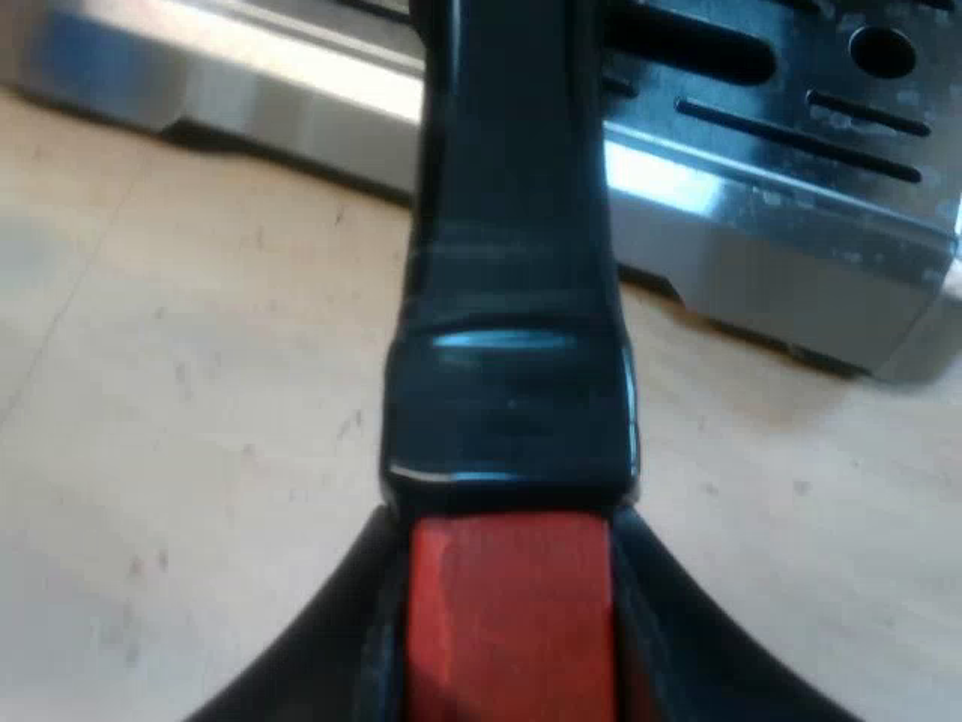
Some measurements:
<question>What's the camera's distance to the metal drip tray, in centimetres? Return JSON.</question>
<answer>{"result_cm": 24.6}</answer>
